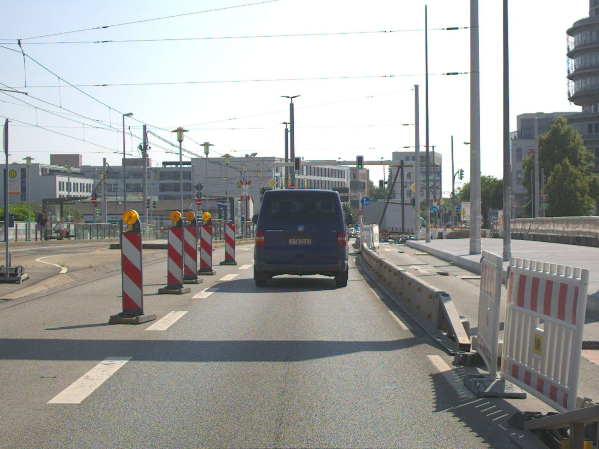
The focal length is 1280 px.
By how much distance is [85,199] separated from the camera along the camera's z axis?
7599 centimetres

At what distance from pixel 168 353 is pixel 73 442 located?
198 inches

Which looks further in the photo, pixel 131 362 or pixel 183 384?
pixel 131 362

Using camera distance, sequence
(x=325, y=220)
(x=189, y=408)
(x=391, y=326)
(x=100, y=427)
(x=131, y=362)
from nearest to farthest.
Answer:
(x=100, y=427) → (x=189, y=408) → (x=131, y=362) → (x=391, y=326) → (x=325, y=220)

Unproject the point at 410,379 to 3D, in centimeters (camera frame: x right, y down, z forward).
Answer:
(97, 135, 1125)

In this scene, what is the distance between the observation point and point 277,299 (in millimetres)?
21254

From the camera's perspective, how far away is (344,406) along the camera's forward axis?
977 cm

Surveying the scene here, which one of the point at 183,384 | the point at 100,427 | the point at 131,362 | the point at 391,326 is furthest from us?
the point at 391,326

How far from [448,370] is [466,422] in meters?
2.85

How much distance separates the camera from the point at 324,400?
1015 centimetres

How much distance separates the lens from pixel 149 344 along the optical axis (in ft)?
46.0

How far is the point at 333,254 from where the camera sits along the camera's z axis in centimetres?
2440

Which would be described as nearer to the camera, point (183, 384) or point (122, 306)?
point (183, 384)

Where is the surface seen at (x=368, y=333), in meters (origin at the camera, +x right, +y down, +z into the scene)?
(0.84, 1.32, 15.51)

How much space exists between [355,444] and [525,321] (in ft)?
8.16

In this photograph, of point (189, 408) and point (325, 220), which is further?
point (325, 220)

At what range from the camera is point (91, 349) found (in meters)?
13.6

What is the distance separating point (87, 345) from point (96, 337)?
876 millimetres

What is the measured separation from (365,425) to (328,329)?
708 cm

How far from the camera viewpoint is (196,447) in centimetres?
818

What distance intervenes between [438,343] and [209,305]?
5.94 meters

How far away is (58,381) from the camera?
36.4 ft

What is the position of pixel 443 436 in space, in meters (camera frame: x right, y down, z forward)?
(0.96, 1.41, 8.58)
